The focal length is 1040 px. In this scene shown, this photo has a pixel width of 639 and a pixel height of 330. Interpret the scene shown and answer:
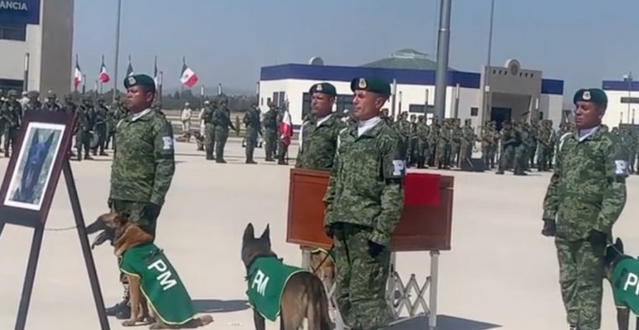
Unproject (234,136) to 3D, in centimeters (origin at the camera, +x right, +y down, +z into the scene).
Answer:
(-436, -145, 5381)

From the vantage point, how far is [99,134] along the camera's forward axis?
27174 millimetres

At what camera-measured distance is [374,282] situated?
252 inches

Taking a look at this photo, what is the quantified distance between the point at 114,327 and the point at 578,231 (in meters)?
3.41

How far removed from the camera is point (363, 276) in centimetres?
637

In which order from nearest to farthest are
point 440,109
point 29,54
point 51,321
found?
point 51,321
point 440,109
point 29,54

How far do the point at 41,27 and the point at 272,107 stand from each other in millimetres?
33725

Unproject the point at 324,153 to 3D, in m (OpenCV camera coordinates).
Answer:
(0.04, -0.09, 8.34)

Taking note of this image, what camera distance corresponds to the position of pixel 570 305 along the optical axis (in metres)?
7.26

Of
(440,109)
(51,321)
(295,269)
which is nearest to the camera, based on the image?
(295,269)

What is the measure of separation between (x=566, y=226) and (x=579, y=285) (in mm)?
411

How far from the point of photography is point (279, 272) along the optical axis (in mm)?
6280

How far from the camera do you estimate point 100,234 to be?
7592 mm

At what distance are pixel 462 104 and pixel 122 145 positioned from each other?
54677mm

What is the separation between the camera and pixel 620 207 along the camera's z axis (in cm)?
695

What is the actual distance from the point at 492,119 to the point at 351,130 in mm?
56224

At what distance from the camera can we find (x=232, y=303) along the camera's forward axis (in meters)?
8.79

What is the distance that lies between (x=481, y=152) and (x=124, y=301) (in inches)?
1157

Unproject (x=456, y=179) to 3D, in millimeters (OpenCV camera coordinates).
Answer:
(3560, 380, 27073)

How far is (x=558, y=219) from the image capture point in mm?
7269

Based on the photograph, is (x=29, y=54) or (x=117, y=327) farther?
(x=29, y=54)

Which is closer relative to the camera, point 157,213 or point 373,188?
point 373,188

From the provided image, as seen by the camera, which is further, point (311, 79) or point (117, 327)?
point (311, 79)
